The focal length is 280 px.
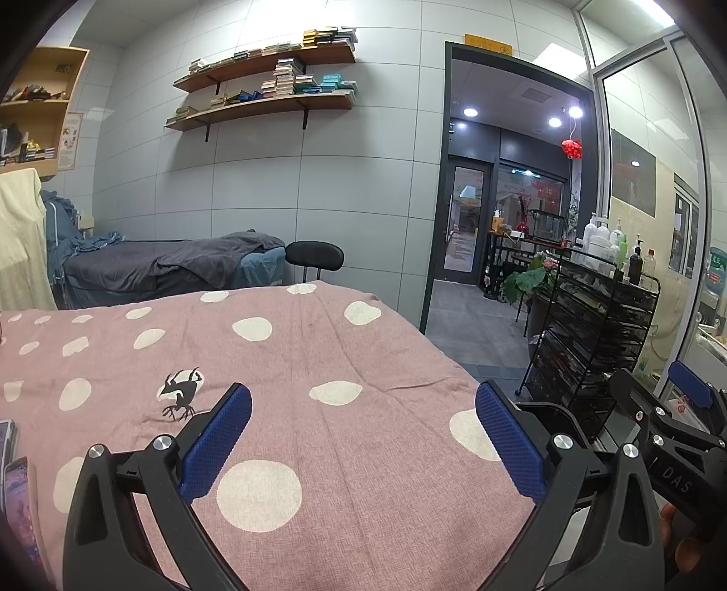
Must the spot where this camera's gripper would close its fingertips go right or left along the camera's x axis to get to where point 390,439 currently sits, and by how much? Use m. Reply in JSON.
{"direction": "right", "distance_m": 0.022}

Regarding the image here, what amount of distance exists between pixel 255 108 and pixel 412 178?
0.969 metres

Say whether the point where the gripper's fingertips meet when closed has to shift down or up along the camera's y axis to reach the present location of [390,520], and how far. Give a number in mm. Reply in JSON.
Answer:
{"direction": "down", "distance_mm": 112}

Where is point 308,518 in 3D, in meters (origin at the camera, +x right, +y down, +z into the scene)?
(-0.039, 0.147, 0.149)

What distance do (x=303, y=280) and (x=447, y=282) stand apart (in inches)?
138.81

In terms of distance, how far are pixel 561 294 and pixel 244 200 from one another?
5.968 ft

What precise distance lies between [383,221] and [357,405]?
1235 mm

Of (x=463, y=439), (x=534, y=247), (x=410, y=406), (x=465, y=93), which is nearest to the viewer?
(x=463, y=439)

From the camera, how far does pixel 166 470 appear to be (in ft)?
0.169

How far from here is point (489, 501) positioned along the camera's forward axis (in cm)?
15.7

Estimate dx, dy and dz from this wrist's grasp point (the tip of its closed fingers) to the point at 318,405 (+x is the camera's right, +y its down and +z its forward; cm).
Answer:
(-5.3, 8.0, 17.5)

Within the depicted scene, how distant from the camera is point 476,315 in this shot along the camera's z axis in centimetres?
315.2

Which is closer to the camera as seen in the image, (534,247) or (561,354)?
(561,354)

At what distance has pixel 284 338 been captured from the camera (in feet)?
1.453

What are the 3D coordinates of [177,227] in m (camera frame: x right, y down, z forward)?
(-1.296, -0.537, 1.557)

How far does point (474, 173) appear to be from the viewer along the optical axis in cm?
398.5

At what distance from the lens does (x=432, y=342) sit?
237.6 cm

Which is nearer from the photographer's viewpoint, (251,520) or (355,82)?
(251,520)

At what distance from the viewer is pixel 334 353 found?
1.402 feet

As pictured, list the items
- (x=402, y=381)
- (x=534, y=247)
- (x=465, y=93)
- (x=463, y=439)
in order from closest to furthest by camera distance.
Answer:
(x=463, y=439)
(x=402, y=381)
(x=465, y=93)
(x=534, y=247)

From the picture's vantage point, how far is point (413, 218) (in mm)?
1375

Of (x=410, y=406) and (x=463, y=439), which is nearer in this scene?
(x=463, y=439)

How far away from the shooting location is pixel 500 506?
15.3 centimetres

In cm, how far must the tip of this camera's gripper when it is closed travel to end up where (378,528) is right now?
11.5

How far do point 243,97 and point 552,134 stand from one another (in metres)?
4.455

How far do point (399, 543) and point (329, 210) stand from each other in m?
1.460

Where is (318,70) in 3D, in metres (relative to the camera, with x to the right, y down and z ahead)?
(-0.264, -1.332, 1.148)
